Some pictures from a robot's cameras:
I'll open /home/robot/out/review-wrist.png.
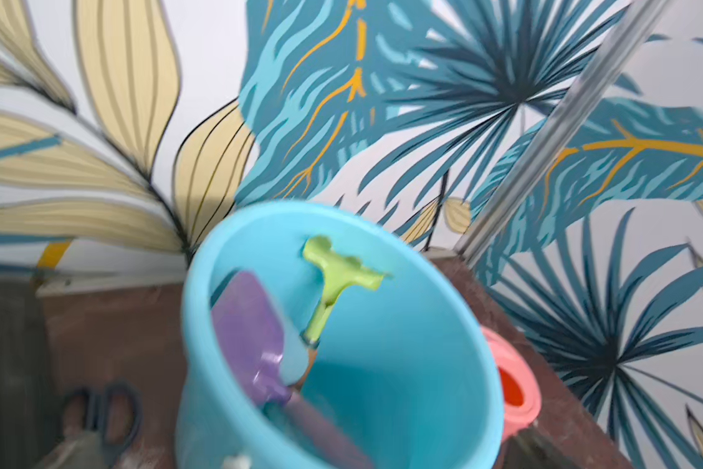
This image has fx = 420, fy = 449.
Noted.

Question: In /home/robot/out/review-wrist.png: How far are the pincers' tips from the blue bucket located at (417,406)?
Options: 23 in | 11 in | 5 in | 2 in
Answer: 11 in

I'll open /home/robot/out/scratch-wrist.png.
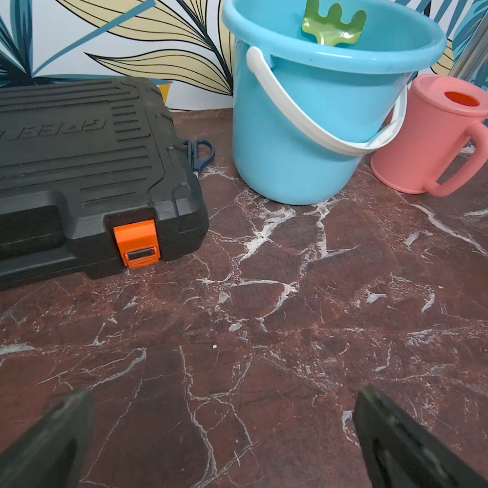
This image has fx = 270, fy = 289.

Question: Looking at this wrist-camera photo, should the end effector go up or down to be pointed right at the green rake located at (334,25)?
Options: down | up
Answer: up

